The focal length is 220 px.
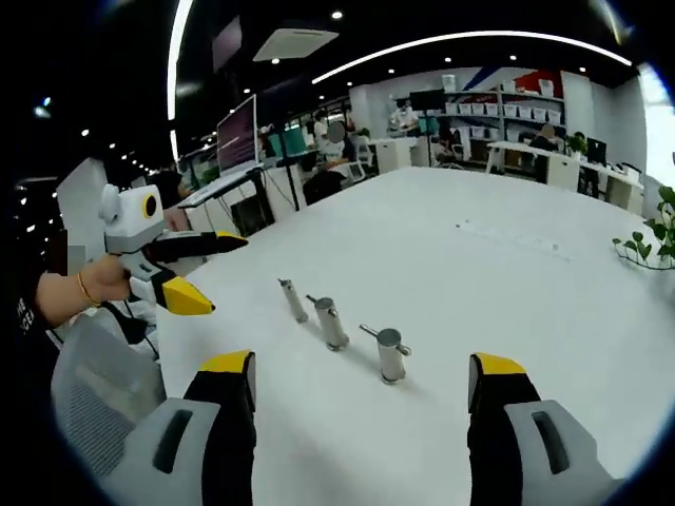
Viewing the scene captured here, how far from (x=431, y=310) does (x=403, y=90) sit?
6143 millimetres

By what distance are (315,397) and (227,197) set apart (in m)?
2.12

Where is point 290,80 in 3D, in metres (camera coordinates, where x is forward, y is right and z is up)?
(1.395, -0.514, 1.498)

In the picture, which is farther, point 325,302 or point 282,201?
point 282,201

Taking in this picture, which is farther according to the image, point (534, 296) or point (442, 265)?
point (442, 265)

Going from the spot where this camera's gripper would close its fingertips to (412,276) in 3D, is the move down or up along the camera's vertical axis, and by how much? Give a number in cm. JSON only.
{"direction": "up", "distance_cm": 3.4}

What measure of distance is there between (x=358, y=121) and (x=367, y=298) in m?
6.20

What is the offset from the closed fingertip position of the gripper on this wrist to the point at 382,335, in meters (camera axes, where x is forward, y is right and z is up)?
(0.042, 0.020, 0.000)

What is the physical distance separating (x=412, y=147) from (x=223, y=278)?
3.87 meters

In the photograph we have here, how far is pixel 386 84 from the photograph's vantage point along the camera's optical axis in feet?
15.06

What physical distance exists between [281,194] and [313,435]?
217.8cm

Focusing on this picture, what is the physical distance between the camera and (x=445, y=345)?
21.3cm

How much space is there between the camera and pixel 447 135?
367.0 cm

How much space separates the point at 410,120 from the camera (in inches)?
153.48

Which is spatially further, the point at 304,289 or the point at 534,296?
the point at 304,289

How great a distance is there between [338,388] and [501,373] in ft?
0.54

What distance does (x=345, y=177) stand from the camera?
8.295ft

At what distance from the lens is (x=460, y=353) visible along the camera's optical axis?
19.9cm

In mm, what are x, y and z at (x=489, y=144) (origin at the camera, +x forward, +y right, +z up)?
(2254, 1824, 1488)

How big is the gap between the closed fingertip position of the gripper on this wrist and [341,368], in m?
0.10

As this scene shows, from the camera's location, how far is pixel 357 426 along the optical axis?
156 millimetres

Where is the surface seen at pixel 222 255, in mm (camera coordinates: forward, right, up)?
(520, -341, 6)

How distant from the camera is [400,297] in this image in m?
0.29

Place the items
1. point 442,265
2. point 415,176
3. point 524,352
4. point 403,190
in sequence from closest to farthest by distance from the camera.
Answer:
1. point 524,352
2. point 442,265
3. point 403,190
4. point 415,176

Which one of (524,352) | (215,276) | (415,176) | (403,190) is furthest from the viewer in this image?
(415,176)

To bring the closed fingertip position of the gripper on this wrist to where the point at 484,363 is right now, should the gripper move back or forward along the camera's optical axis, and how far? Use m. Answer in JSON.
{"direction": "back", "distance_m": 0.043}

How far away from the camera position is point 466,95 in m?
3.63
